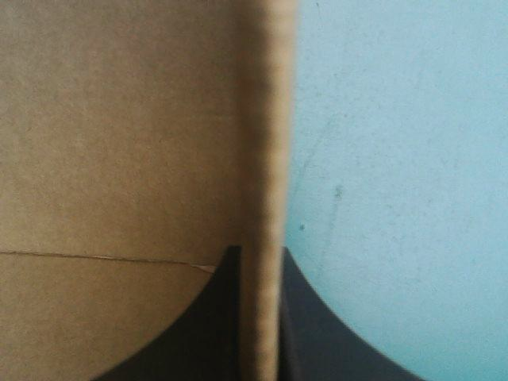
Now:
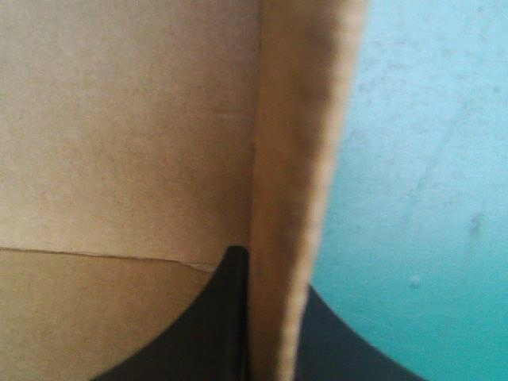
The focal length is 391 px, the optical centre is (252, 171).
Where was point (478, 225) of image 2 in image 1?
[339, 193]
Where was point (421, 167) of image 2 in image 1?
[306, 155]
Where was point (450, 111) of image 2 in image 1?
[321, 125]
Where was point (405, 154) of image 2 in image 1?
[297, 146]
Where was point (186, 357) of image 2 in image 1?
on the gripper
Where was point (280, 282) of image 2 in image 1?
on the gripper
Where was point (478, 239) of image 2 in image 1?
[339, 201]
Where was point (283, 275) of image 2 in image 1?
on the gripper
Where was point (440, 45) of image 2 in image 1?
[315, 90]
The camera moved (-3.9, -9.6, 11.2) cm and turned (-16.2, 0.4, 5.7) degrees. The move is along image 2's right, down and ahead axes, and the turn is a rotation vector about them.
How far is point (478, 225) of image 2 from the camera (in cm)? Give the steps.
Same point in image 1: (339, 193)
Lens distortion: small
Without the rotation = (339, 193) rotated by (16.2, -0.4, -5.7) degrees = (335, 72)
Shift in y = 72 - 225 = -153 px
Pixels from centre = 72 - 171 = -99 px
Depth = (focal length · move down - pixels from centre · move ahead) / shift = (391 · (-9.6) - (-99) · 11.2) / (-153) = (-3753.6 - (-1108.8)) / (-153) = -2644.8 / (-153) = 17.3 cm
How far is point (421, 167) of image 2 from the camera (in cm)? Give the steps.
Same point in image 1: (306, 155)
Lens distortion: small
Without the rotation = (306, 155) rotated by (16.2, -0.4, -5.7) degrees = (298, 34)
Shift in y = 34 - 167 = -133 px
Pixels from centre = 34 - 171 = -137 px
Depth = (focal length · move down - pixels from centre · move ahead) / shift = (391 · (-9.6) - (-137) · 11.2) / (-133) = (-3753.6 - (-1534.4)) / (-133) = -2219.2 / (-133) = 16.7 cm
